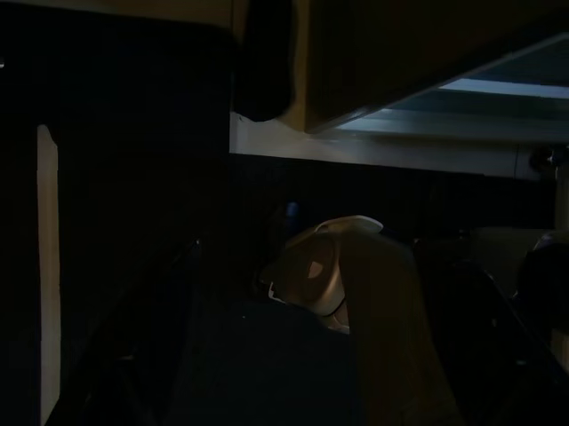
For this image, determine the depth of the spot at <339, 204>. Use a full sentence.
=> The depth of the spot at <339, 204> is 71.3 centimeters.
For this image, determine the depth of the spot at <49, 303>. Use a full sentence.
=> The depth of the spot at <49, 303> is 64.1 centimeters.
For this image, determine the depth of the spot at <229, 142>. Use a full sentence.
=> The depth of the spot at <229, 142> is 67.1 centimeters.
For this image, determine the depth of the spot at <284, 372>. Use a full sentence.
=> The depth of the spot at <284, 372> is 70.4 centimeters.
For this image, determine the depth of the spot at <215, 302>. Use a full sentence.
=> The depth of the spot at <215, 302> is 67.8 centimeters.
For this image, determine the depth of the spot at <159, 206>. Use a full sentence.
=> The depth of the spot at <159, 206> is 66.2 centimeters.
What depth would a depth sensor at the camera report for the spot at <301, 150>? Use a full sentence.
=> Along the camera's viewing axis, the spot at <301, 150> is 69.0 centimeters out.
